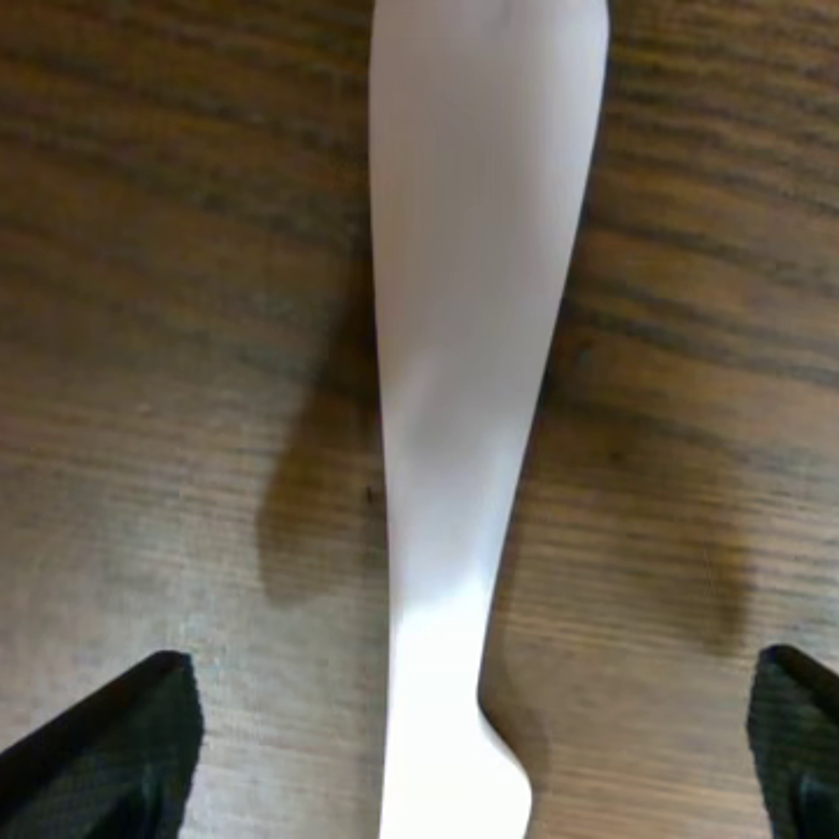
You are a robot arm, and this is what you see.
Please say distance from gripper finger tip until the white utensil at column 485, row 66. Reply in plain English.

The white utensil at column 485, row 66 sits 2.8 in from the gripper's fingertips.

